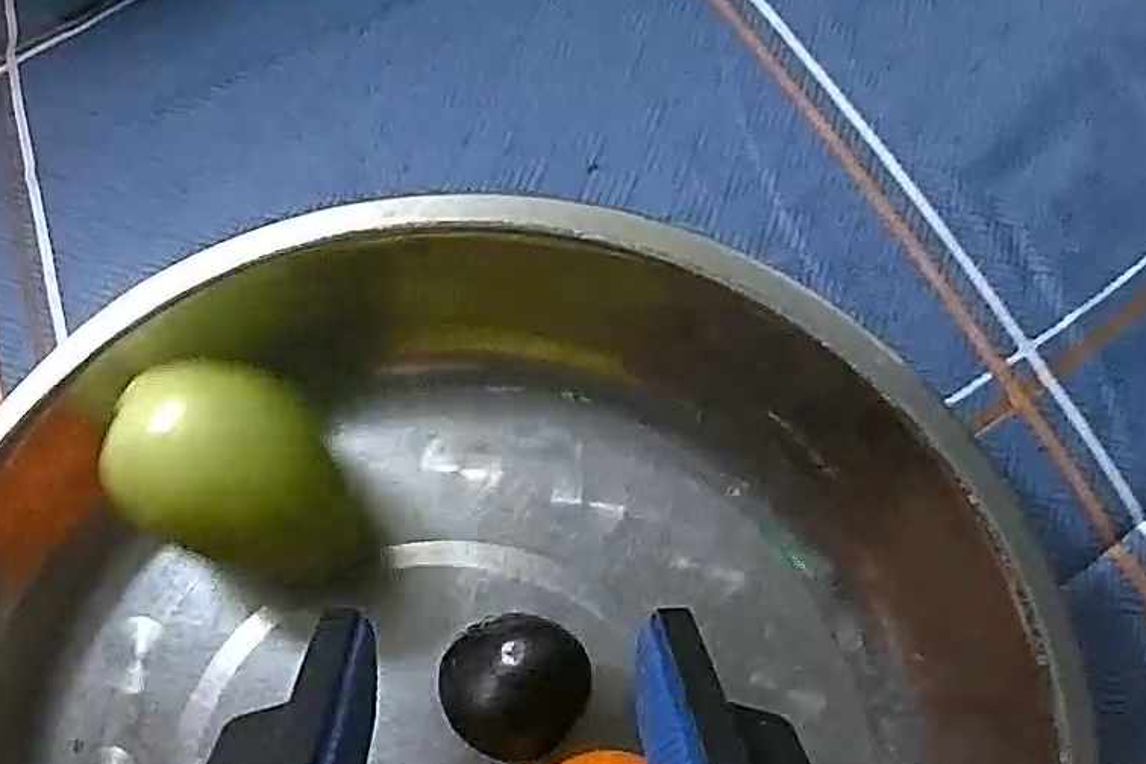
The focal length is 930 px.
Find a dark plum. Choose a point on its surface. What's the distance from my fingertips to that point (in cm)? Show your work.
Where the fingertips would meet: pixel (505, 654), depth ≈ 12.9 cm
Dark plum: pixel (514, 687), depth ≈ 15.3 cm
Forward = object depth - fingertip depth = 15.3 - 12.9 = 2.4 cm
Right of the fingertips ≈ 0.2 cm
Down from the fingertips ≈ 1.3 cm
Total distance = sqrt(forward^2 + right^2 + down^2) = sqrt(2.4^2 + 0.2^2 + 1.3^2) = 2.7 cm
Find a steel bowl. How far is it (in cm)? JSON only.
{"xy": [857, 481], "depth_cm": 16.6}
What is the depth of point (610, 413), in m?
0.189
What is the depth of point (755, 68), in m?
0.224
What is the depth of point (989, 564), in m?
0.144
